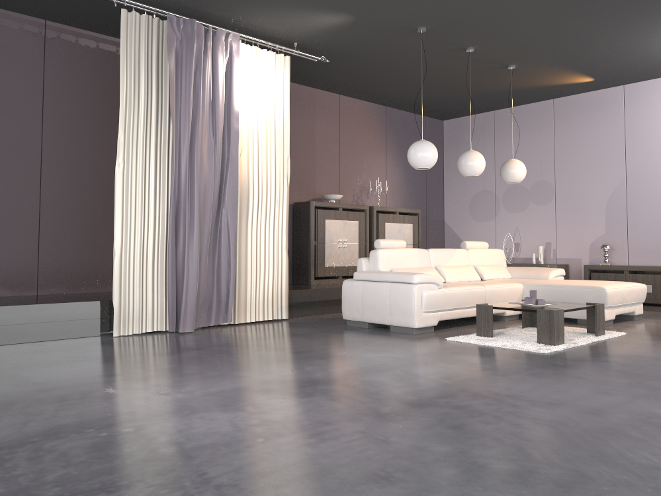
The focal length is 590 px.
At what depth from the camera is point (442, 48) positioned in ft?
21.2

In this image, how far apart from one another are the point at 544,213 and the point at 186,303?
5743 millimetres

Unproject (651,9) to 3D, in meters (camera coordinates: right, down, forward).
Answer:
(3.01, -2.23, 5.38)

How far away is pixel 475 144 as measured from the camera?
31.5 ft

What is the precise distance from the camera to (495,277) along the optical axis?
686 cm

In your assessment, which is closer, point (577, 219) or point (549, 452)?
point (549, 452)

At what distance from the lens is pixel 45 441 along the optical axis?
7.48ft

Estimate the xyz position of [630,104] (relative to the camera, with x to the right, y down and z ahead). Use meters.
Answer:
(4.04, -1.93, 7.81)

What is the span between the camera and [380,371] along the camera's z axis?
3606 millimetres

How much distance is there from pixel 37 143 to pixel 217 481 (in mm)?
4831

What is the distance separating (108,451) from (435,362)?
2.30 metres

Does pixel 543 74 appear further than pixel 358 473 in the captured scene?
Yes

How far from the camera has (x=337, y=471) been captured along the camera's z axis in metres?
1.98

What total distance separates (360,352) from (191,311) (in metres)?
1.79

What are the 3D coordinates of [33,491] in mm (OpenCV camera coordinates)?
(-900, 735, 1816)

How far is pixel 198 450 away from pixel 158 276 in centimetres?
333

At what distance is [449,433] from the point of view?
239 centimetres

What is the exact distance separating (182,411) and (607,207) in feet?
23.2

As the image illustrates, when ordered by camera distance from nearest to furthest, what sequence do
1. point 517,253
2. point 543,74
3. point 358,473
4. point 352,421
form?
1. point 358,473
2. point 352,421
3. point 543,74
4. point 517,253

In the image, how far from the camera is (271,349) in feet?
14.4

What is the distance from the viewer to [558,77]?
754 cm

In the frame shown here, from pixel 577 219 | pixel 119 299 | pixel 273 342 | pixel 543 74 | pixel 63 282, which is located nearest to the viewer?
pixel 273 342

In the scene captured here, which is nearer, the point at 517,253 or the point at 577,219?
the point at 577,219
